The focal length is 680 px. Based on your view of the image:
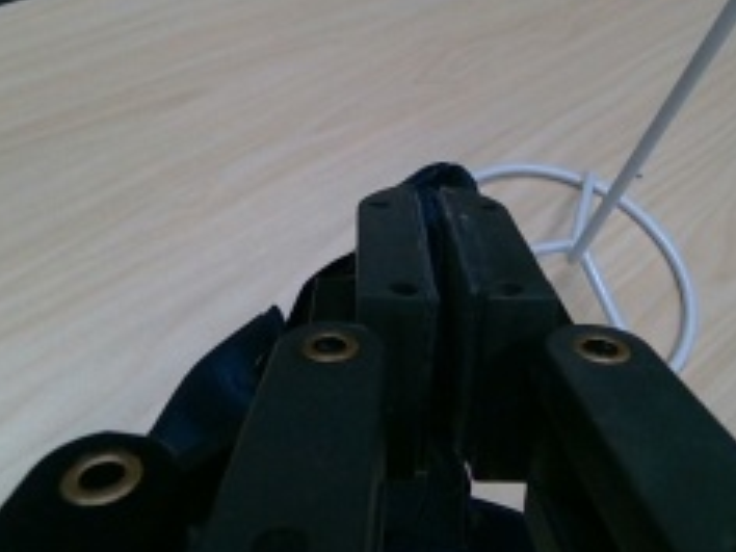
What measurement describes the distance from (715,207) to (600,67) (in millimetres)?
117

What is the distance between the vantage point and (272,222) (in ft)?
1.068

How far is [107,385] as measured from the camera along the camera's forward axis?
10.80 inches

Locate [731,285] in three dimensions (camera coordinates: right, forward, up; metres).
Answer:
(0.185, 0.340, -0.005)

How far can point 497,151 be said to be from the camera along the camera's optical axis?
36.9cm

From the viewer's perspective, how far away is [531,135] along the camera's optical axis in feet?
1.240

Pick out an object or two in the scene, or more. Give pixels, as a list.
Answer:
- cloth (216, 413)

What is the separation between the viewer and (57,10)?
384 millimetres

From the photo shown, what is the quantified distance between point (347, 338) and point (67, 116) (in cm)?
31.9

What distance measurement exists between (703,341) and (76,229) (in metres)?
0.298

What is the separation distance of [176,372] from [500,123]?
0.732 feet

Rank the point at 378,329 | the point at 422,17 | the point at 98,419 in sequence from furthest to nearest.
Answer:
1. the point at 422,17
2. the point at 98,419
3. the point at 378,329

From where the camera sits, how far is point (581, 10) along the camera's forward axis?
0.447 metres

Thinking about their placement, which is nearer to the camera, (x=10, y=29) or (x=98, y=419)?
(x=98, y=419)

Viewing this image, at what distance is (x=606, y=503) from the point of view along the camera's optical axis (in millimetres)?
62

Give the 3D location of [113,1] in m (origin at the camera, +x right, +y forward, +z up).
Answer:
(-0.149, 0.393, 0.161)

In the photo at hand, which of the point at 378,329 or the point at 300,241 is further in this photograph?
the point at 300,241

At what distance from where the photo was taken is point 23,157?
0.327 metres
